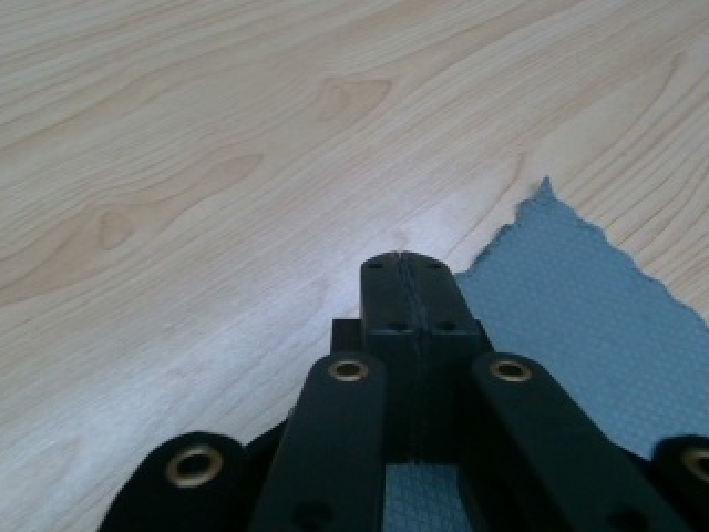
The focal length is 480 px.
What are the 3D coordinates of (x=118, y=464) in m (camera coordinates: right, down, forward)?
(-0.063, 0.053, 0.128)

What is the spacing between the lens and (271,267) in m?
0.16

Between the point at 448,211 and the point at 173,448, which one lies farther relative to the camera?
the point at 448,211

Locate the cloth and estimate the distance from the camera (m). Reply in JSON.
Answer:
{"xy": [603, 333], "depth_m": 0.158}

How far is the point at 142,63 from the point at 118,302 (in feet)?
0.36

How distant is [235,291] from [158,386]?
36 mm

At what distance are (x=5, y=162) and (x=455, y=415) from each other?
0.18 m

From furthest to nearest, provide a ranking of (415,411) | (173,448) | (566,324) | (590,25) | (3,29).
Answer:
(590,25) → (3,29) → (566,324) → (415,411) → (173,448)

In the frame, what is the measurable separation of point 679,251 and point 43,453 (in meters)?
0.21

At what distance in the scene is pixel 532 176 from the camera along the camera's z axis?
0.617 feet

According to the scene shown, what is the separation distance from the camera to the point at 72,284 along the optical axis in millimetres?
152

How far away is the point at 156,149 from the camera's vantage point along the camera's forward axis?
0.591 feet

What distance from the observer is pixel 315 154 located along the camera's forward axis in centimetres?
18.5

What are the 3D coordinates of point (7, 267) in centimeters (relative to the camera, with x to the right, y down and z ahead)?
(-11.1, 0.0, 15.2)

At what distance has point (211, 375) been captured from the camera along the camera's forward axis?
5.56 inches

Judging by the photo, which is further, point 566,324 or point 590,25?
point 590,25

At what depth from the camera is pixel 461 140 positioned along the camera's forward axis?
0.637 ft

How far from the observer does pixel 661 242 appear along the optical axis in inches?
6.98
